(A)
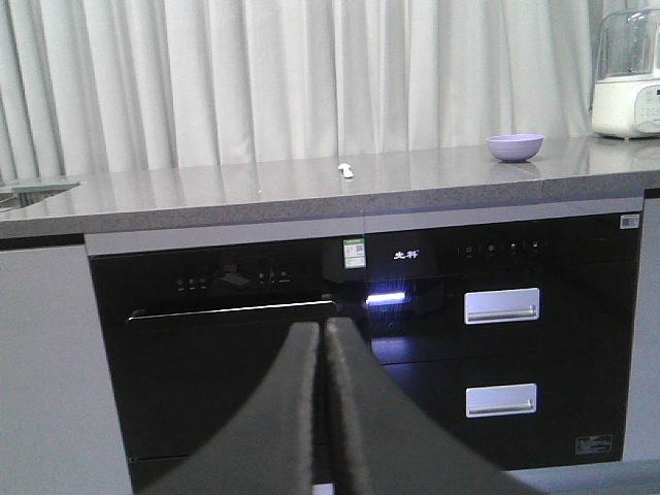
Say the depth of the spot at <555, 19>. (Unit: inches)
Approximately 62.0 inches
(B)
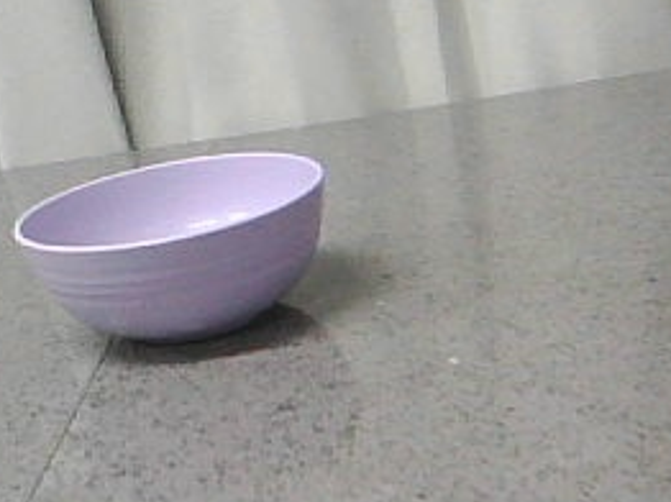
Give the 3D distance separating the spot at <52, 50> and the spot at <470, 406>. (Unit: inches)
Approximately 22.8 inches
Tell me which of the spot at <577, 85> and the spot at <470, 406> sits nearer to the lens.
The spot at <470, 406>
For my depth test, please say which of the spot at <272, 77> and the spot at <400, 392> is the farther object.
The spot at <272, 77>
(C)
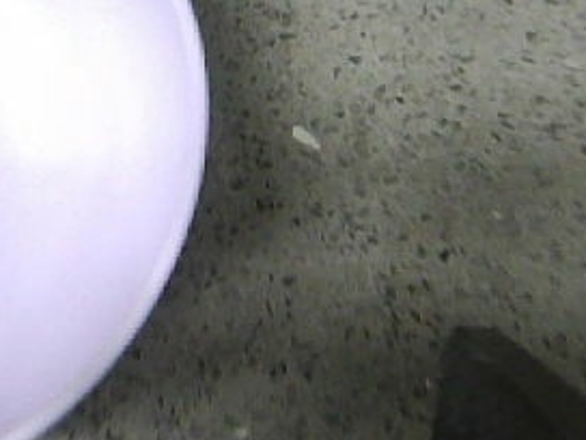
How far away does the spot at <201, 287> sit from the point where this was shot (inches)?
Approximately 9.4 inches
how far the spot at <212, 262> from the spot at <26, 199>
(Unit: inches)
Approximately 1.7 inches
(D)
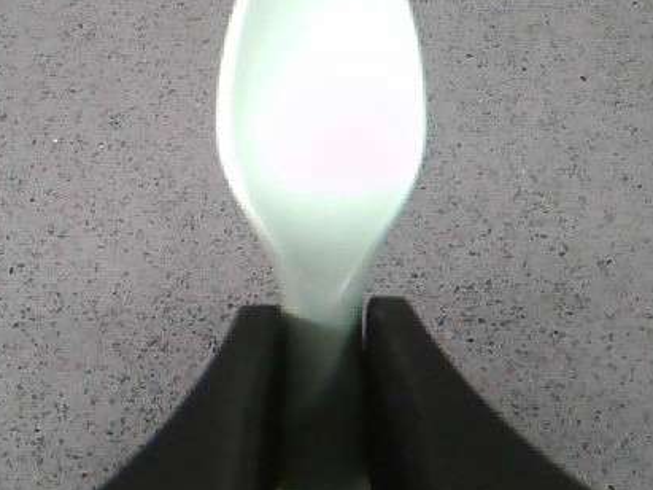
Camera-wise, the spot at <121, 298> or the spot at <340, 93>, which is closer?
The spot at <340, 93>
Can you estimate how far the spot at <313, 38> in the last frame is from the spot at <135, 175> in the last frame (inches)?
Approximately 12.4 inches
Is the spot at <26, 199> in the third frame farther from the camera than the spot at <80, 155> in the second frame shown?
Nope
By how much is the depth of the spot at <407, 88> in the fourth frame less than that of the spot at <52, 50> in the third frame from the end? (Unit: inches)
32.0 inches
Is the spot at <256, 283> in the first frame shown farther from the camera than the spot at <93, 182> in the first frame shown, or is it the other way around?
The spot at <93, 182> in the first frame shown
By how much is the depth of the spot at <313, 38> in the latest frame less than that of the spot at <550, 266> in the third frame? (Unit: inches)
4.9 inches
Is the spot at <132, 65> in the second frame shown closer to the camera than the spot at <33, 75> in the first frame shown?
Yep
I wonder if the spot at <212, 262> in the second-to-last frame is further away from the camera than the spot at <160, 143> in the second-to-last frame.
Yep
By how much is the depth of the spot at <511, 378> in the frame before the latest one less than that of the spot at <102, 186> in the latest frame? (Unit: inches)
12.1 inches
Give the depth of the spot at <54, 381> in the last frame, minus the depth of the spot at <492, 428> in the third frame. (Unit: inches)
10.7 inches
